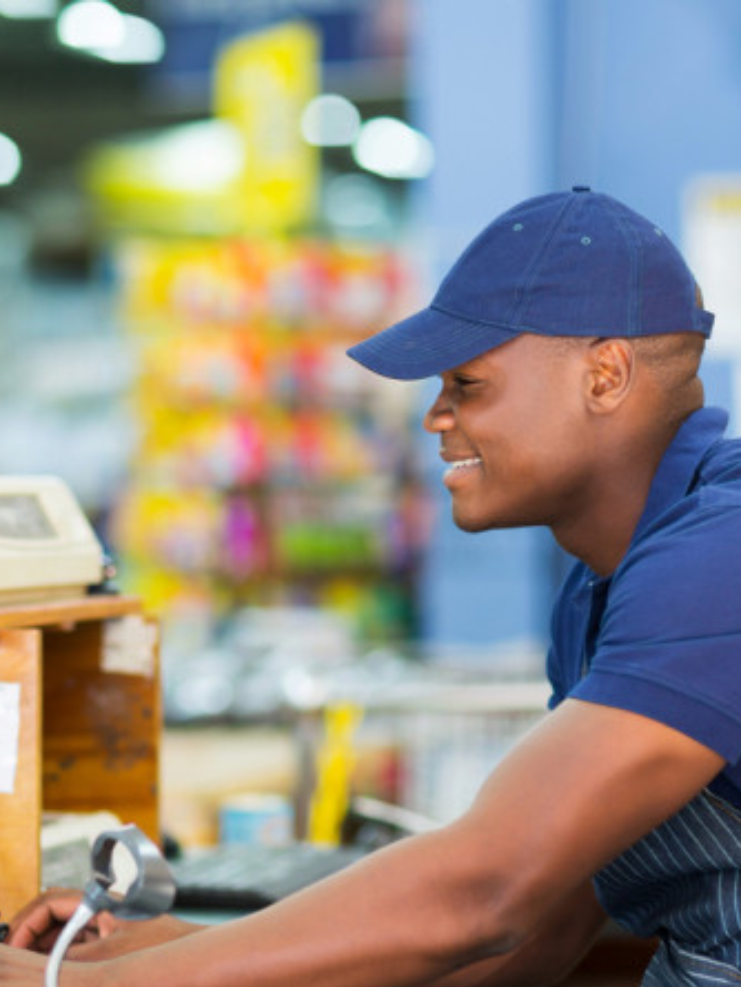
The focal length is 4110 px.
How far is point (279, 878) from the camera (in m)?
5.680
